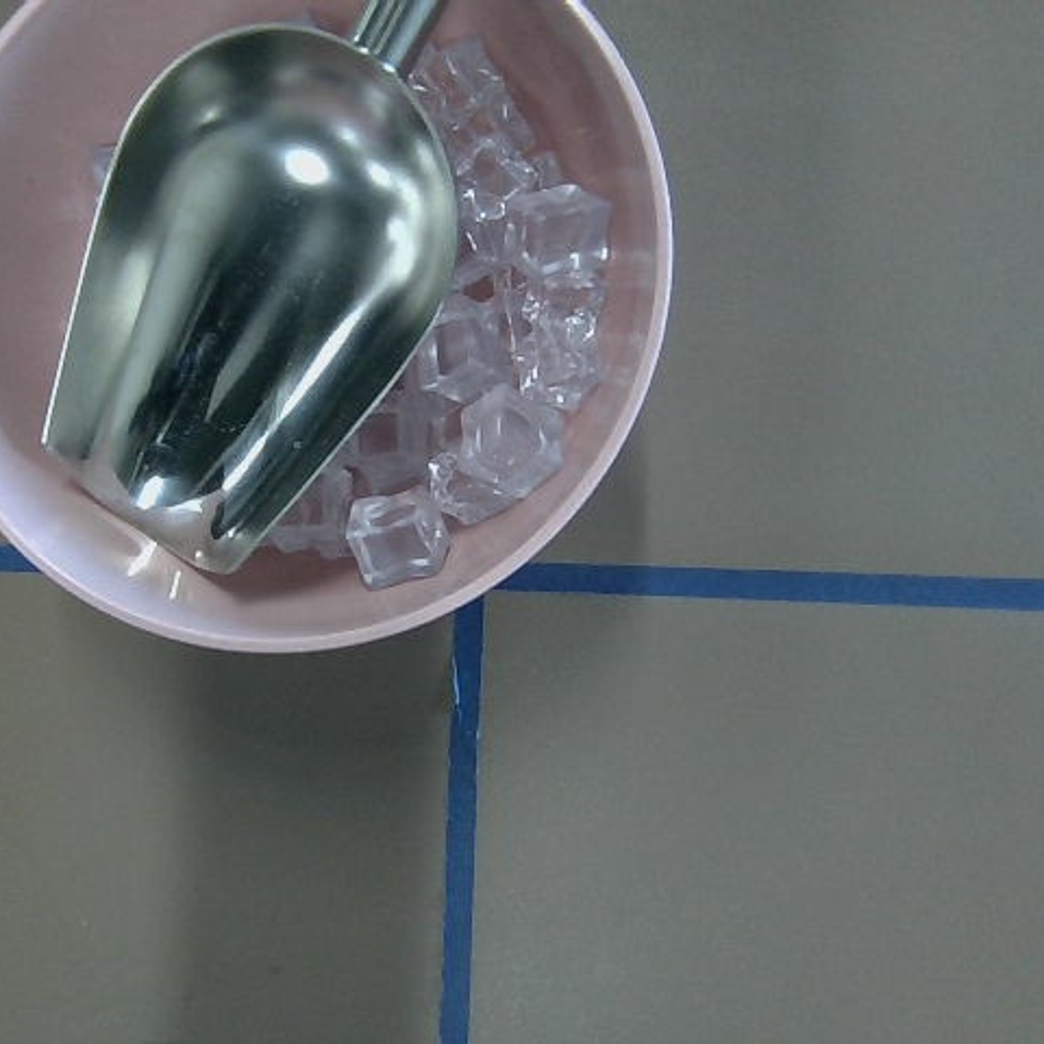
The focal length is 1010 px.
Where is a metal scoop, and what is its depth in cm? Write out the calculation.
Position in the image: (268, 262)
Opposite edges: (98, 217), (431, 317)
Size in the image = √((431 - 98)² + (317 - 217)²) = 348 px
Physical size ≈ 9.7 cm
Depth = focal length × physical size / size in the image = 1010 × 9.7 / 348 = 28.2 cm
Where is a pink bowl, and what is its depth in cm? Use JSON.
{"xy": [51, 92], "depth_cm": 29.3}
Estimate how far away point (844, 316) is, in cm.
33.3
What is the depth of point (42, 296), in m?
0.314
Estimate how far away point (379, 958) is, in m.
0.342
